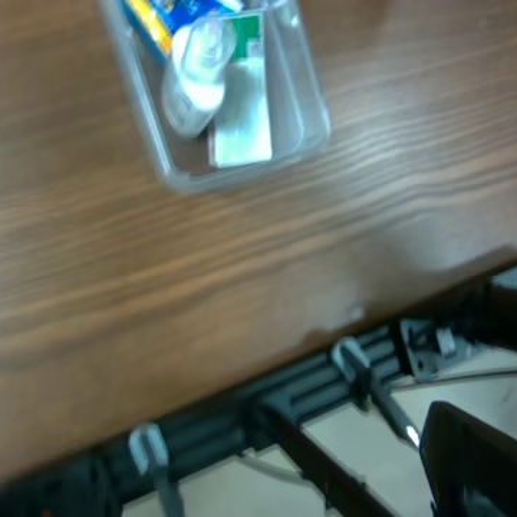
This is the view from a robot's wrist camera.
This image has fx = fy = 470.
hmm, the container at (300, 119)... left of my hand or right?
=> Right.
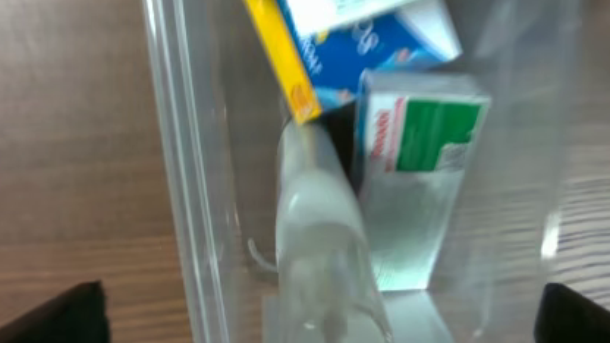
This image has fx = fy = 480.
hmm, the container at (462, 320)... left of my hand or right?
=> Right.
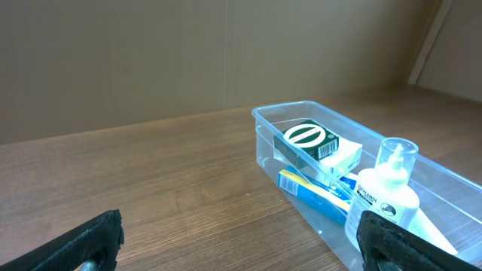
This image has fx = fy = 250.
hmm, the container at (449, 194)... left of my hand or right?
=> Right.
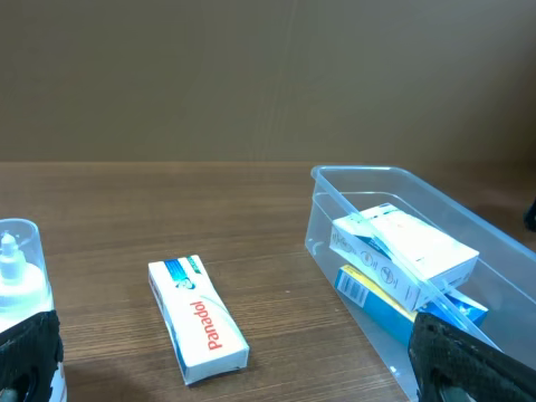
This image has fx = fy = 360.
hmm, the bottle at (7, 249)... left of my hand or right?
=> Left.
